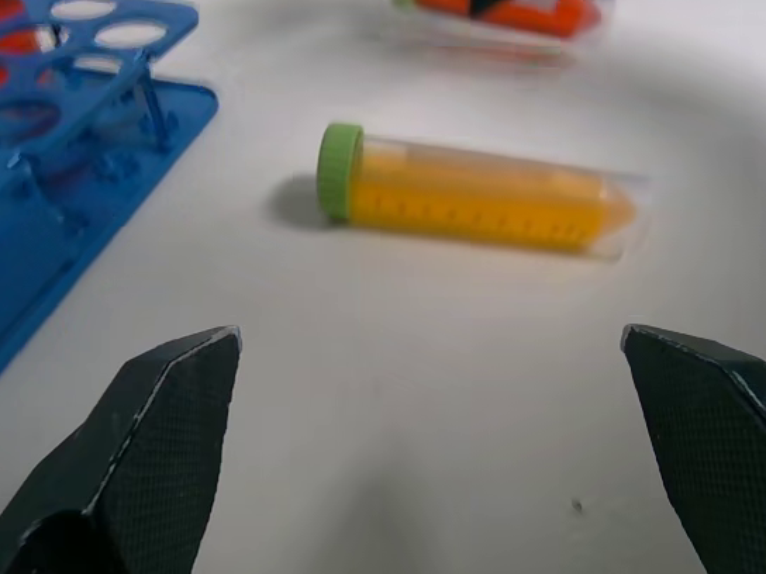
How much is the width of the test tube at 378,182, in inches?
It's about 1.2 inches across.
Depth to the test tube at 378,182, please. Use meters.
0.195 meters or so.
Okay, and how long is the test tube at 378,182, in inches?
Maybe 4.7 inches.
